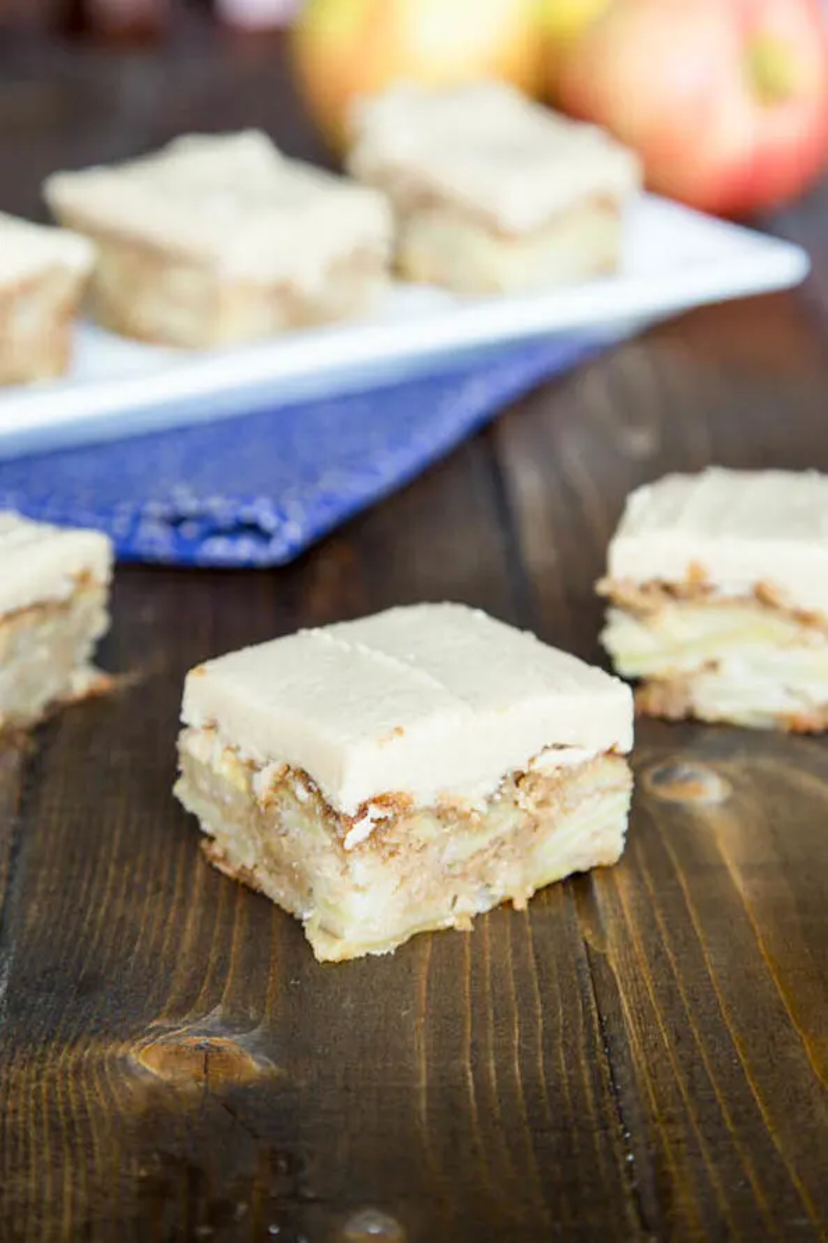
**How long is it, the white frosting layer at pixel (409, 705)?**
~6.3 cm

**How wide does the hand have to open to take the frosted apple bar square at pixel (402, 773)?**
~4.6 cm

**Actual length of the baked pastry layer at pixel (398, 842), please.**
~5.8 cm

